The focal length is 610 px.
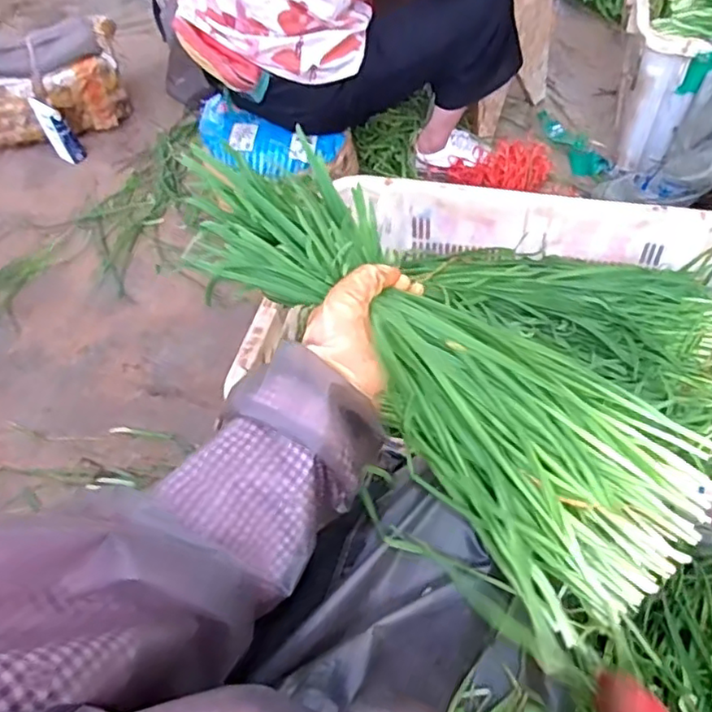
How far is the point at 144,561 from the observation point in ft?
1.120

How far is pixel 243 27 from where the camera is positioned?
3.537ft

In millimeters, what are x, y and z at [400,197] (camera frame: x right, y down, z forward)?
(74, -248, 961)

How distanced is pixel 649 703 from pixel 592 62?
1.875 metres

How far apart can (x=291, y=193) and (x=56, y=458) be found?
0.850m

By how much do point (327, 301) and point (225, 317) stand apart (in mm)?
839

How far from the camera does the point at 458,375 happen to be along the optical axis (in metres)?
0.449

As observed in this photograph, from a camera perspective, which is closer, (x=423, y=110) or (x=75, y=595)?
(x=75, y=595)

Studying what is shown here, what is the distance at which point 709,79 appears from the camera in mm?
1124

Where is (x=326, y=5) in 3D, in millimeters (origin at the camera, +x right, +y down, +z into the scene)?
(-42, -572, 1026)

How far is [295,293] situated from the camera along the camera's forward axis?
49.8 cm

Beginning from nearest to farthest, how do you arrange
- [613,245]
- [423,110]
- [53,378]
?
[613,245], [53,378], [423,110]

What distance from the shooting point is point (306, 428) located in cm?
41.3

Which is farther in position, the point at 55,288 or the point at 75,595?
the point at 55,288

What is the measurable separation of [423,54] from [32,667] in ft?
3.808

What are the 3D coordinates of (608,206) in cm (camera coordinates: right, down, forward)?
(38.0, -22.4, 87.9)

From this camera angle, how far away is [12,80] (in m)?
1.468

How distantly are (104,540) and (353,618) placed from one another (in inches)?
8.44

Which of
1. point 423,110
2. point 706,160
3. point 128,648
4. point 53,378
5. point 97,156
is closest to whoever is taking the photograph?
point 128,648

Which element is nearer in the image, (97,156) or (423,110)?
(423,110)

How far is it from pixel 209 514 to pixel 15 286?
1189mm

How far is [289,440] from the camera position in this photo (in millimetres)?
420

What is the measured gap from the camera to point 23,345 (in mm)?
1310
